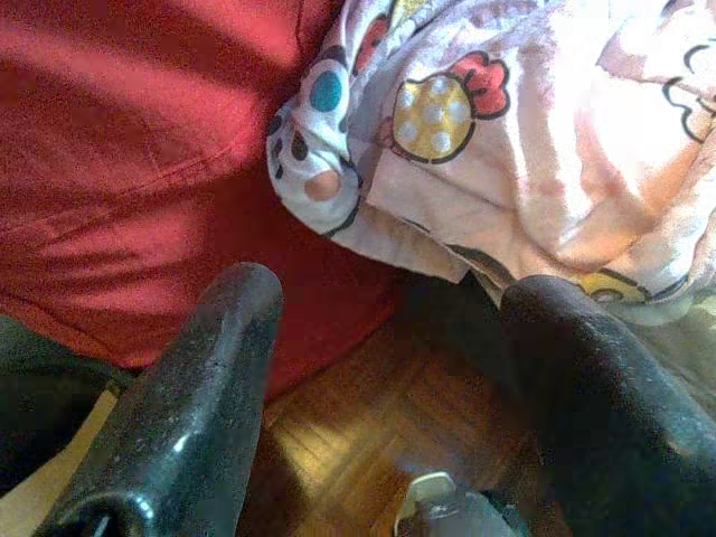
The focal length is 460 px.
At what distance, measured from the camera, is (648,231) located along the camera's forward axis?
257 mm

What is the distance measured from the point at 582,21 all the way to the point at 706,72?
9.2cm

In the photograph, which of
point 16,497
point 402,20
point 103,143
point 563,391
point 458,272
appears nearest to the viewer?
point 563,391

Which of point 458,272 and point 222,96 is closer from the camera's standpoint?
point 222,96

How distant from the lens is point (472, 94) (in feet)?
0.930

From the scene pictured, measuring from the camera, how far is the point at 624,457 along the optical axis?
0.199ft

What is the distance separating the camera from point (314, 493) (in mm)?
602

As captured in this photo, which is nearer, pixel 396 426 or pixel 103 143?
pixel 103 143

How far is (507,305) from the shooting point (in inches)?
4.05

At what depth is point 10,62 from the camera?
6.74 inches

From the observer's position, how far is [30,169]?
21.6 cm

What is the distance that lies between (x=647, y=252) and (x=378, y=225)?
0.180 meters

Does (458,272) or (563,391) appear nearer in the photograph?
(563,391)

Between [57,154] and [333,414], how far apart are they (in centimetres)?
51.4

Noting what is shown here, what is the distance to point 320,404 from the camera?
0.650 metres

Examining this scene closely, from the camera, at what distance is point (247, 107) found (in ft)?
0.965

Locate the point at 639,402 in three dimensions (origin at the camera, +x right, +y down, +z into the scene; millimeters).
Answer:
(38, 18, 60)

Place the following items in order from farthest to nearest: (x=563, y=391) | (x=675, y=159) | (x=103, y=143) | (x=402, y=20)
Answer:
(x=402, y=20) → (x=675, y=159) → (x=103, y=143) → (x=563, y=391)

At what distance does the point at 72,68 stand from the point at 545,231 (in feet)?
0.876

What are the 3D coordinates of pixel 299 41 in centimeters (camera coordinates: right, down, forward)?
(-4.0, -15.2, 29.9)

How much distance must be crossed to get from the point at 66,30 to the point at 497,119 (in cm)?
22.6

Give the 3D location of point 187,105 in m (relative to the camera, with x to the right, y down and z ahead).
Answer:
(-0.098, -0.093, 0.254)

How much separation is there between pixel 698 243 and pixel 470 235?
0.132 m
